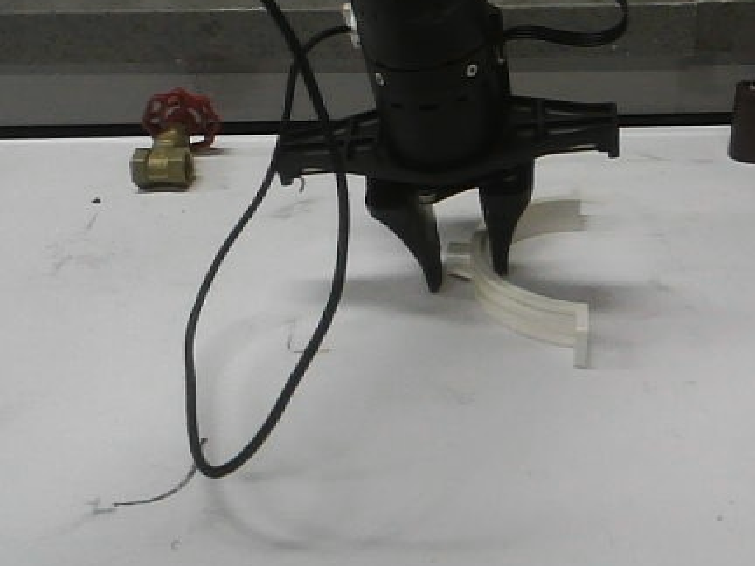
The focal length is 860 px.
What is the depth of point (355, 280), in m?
0.462
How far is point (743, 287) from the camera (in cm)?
45.1
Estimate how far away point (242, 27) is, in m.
0.617
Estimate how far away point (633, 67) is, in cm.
64.7
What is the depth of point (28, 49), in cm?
62.5
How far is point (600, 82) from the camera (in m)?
0.655
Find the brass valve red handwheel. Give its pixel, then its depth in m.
(184, 121), 0.599 m
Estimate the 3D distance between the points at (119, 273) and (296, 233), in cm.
10.0
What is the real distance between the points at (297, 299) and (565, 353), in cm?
14.3
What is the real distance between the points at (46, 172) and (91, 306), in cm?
20.3
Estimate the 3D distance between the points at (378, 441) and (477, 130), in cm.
13.8
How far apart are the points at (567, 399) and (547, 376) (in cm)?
1.8
